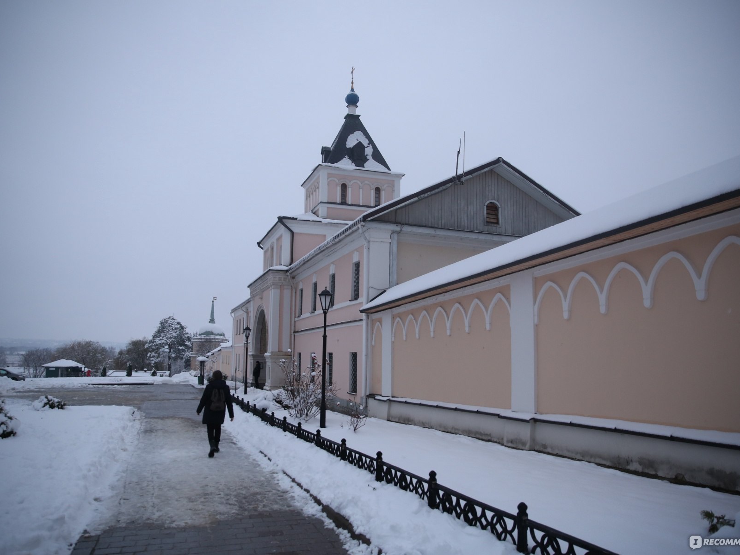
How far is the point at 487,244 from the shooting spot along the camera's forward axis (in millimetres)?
19365

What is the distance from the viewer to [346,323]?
19.7 metres

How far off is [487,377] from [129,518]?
23.5 ft

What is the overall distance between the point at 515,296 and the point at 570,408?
7.79 feet

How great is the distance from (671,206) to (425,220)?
1218cm

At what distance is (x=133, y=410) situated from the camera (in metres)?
18.3

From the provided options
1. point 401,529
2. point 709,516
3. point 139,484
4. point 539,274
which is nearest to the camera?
point 709,516

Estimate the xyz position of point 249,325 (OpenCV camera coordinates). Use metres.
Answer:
(-8.61, 3.45, 38.18)

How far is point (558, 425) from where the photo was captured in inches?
347

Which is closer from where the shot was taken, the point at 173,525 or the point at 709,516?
the point at 709,516

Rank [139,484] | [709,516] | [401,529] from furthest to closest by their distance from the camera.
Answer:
[139,484]
[401,529]
[709,516]

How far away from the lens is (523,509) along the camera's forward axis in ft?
14.4

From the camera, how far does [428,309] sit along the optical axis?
45.5ft

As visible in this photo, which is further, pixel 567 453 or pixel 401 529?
pixel 567 453

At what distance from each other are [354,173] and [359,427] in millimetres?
19756

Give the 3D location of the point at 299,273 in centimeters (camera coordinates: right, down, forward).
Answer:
(-368, -21, 2771)

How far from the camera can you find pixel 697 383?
6.69 m

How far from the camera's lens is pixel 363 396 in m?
17.1

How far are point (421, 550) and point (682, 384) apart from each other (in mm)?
4235

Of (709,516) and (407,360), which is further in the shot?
(407,360)

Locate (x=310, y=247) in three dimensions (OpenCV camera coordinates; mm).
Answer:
(-3282, -1636, 29306)

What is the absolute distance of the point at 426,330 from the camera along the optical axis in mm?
13917

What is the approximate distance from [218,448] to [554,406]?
20.7 feet
